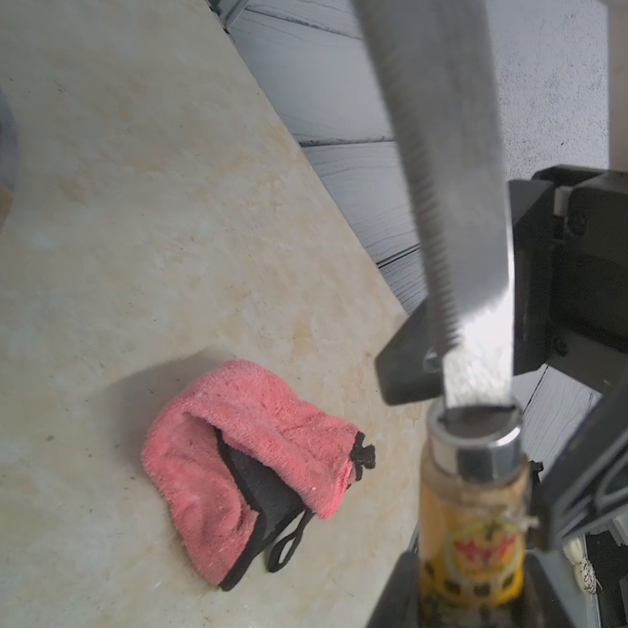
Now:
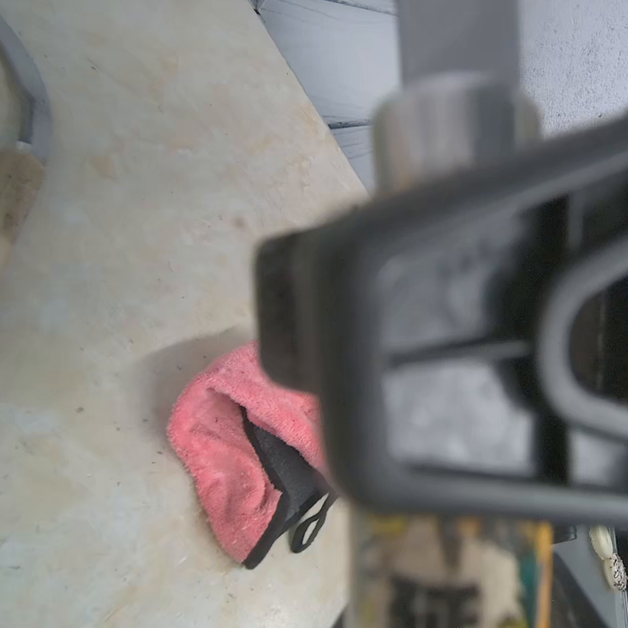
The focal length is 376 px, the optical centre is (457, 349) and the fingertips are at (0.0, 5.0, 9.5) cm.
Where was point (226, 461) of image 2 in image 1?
[202, 484]
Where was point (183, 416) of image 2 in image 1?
[158, 441]
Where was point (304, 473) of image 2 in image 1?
[279, 493]
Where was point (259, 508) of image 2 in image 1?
[236, 529]
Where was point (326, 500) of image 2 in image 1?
[302, 518]
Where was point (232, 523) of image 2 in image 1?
[208, 545]
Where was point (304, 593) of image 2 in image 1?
[280, 612]
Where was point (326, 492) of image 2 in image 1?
[302, 511]
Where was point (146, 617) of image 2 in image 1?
out of view
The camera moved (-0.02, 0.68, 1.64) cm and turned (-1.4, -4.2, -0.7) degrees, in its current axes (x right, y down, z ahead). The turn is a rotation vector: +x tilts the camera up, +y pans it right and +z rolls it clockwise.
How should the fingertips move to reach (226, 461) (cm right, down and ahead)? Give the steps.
Same point in image 1: (202, 484)
Lens distortion: small, but non-square pixels can throw off triangulation
Depth by eye: about 25.2 cm
Right of the camera: about -15.5 cm
Down from the camera: about 7.0 cm
Offset = (right, down, depth) - fingertips = (-15.5, 7.0, 25.2) - (0.0, 5.0, 9.5) = (-15.5, 2.0, 15.7) cm
Would closing now pinch that exact spot? no
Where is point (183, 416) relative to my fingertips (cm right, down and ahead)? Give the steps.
Same point in image 1: (158, 441)
Lens distortion: small
Corrected for the turn = (158, 441) rotated by (1.4, 4.2, 0.7) degrees = (201, 423)
Shift in x = 201 - 183 = 18 px
Pixels from centre = 201 - 457 = -256 px
Depth = (focal length * move right - pixels from centre * move ahead) / shift = (376 * (-0.02) - (-256) * 1.64) / 18 = (-7.52 - (-419.84)) / 18 = 412.32 / 18 = 22.9 cm
Right of the camera: about -16.8 cm
Down from the camera: about 3.8 cm
Offset = (right, down, depth) - fingertips = (-16.8, 3.8, 22.9) - (0.0, 5.0, 9.5) = (-16.8, -1.2, 13.4) cm
Would closing now pinch that exact spot? no
